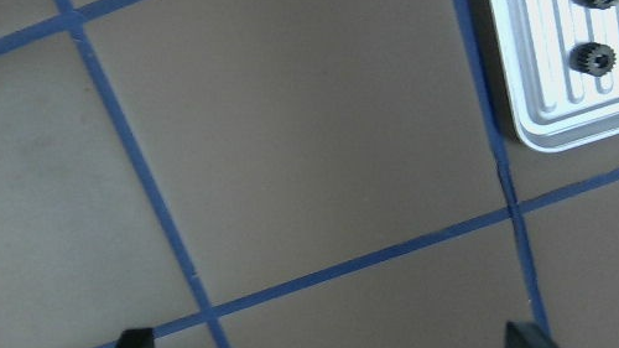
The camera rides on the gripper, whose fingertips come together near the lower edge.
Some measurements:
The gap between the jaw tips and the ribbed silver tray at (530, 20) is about 29.8 centimetres.
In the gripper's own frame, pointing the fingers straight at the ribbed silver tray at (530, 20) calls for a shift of 15.1 centimetres to the right and 10.6 centimetres up.
